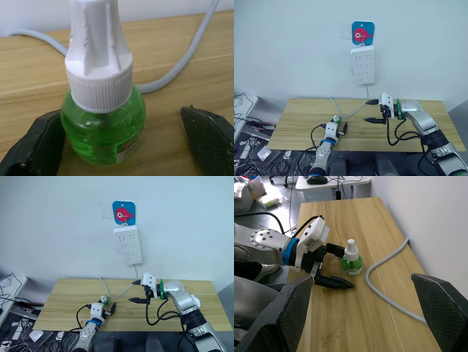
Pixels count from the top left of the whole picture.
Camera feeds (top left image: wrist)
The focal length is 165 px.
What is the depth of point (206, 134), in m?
0.073
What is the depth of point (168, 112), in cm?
10.8
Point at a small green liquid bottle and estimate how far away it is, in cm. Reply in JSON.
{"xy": [102, 129], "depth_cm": 6.4}
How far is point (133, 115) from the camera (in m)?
0.071
